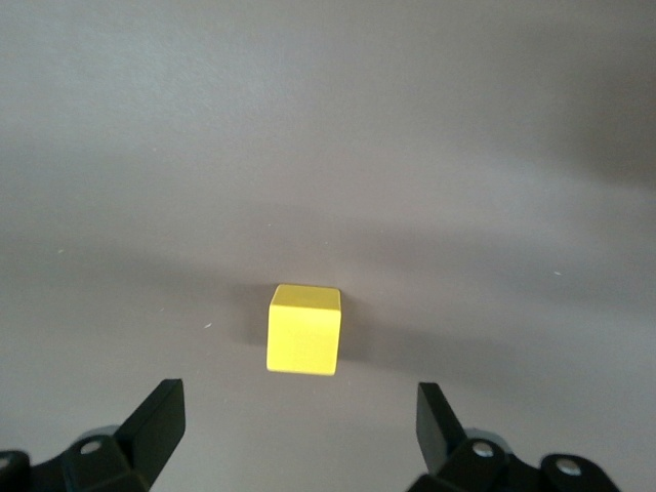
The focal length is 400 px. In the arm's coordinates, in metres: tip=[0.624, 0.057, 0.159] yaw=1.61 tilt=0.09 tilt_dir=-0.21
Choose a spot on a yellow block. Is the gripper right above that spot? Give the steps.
Yellow block: at (303, 312)
Spot straight below the gripper: (318, 290)
Gap right in the picture ≈ -0.009 m
Gap up in the picture ≈ -0.008 m
Picture right, in the arm's axes = (cos(yaw), sin(yaw)) = (cos(1.61), sin(1.61)) = (-0.039, 0.999)
Picture up, in the arm's axes = (-sin(yaw), cos(yaw)) = (-0.999, -0.039)
Move = gap right * picture right + gap up * picture up = -0.009 * (-0.039, 0.999) + (-0.008) * (-0.999, -0.039) = (0.008, -0.009) m
Goal = tip + move = (0.624, 0.057) + (0.008, -0.009) = (0.632, 0.048) m
Distance to move = sqrt(0.008^2 + (-0.009)^2) = 0.012 m
Lined up (within 0.02 m)? 0.012 < 0.02, so yes
